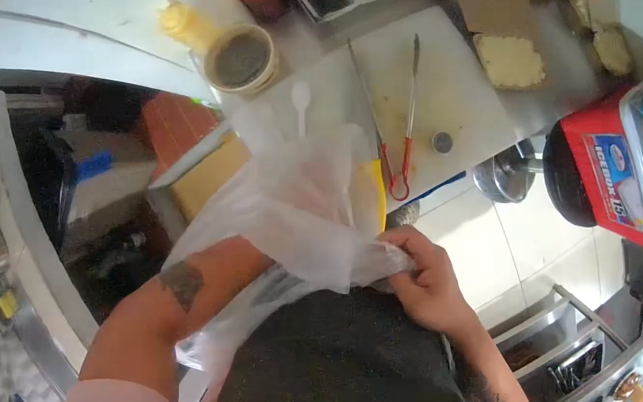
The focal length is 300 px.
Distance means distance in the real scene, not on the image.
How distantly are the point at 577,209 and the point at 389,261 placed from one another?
2.516ft

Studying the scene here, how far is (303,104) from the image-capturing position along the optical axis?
495 millimetres

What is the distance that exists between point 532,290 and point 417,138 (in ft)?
4.552

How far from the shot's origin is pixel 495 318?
126.9 cm

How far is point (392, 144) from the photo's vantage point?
49.4cm

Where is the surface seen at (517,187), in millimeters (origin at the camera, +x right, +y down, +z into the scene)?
(885, -95, 1142)

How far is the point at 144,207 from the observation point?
112.6 centimetres

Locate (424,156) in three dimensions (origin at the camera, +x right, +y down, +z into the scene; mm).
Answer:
(174, -81, 485)

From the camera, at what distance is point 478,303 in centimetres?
125.6

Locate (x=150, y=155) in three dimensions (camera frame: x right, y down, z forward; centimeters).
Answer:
(-69.3, -21.0, 106.5)

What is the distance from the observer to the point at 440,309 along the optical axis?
0.875ft

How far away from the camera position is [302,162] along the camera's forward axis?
15.28 inches

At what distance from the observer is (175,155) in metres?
1.125

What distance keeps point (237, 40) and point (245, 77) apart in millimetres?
71

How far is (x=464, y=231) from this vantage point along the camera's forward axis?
127.0 cm
